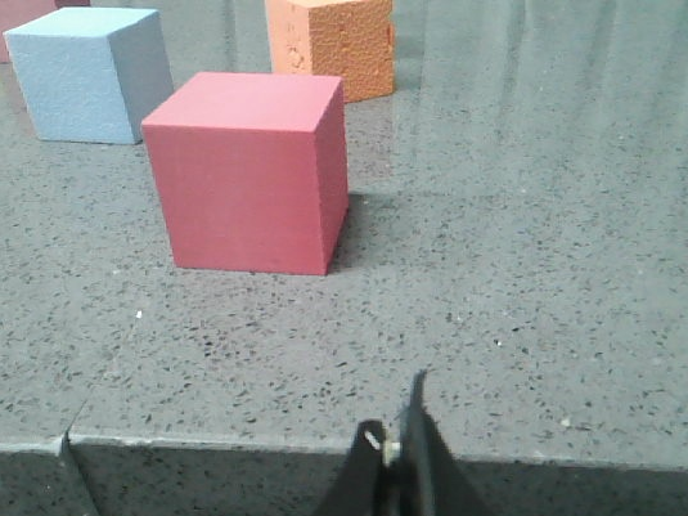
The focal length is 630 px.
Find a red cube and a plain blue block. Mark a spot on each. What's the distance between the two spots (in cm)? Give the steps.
Red cube: pixel (248, 171), depth ≈ 22.8 cm
Plain blue block: pixel (84, 71), depth ≈ 34.2 cm
Difference across the image ≈ 13.5 cm
Depth difference = 34.2 − 22.8 = 11.4 cm
Distance = √(difference across the image² + depth difference²) = √(13.5² + 11.4²) = 17.7 cm
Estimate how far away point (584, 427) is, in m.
0.19
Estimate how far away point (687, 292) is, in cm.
23.9
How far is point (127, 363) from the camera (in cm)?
21.0
